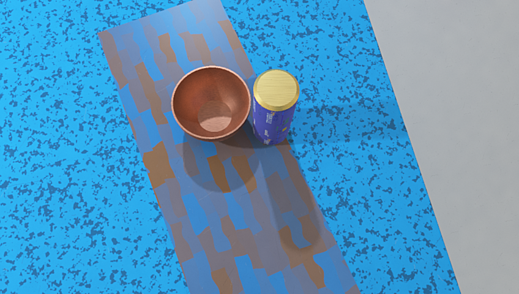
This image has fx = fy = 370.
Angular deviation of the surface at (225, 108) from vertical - 89°
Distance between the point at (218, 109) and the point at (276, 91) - 15cm
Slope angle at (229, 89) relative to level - 56°
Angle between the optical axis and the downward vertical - 17°
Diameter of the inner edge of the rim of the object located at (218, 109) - 10cm
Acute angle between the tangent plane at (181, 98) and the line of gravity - 20°
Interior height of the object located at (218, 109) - 5cm
